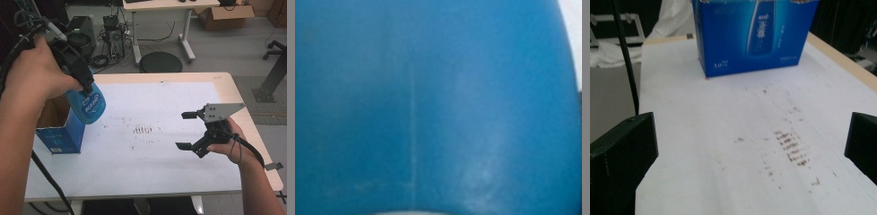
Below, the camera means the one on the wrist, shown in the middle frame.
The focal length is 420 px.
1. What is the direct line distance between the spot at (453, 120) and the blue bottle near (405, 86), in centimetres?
0.9 cm
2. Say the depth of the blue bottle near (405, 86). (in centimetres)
6.5 cm
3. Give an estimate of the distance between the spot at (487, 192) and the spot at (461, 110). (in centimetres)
1.2 cm
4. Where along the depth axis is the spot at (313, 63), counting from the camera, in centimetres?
6.4 cm
